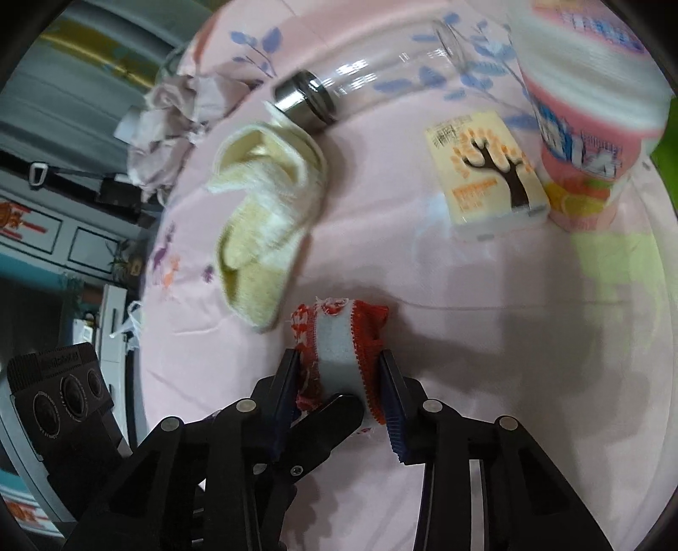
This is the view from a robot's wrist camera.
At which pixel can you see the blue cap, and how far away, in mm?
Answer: There isn't a blue cap in this view.
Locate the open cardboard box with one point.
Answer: I don't see an open cardboard box.
Any rolled red-and-grey knitted sock in view? Return a boolean.
Answer: True
is the camera less than 300 mm away from the surface at [182, 207]
Return a boolean.
Answer: False
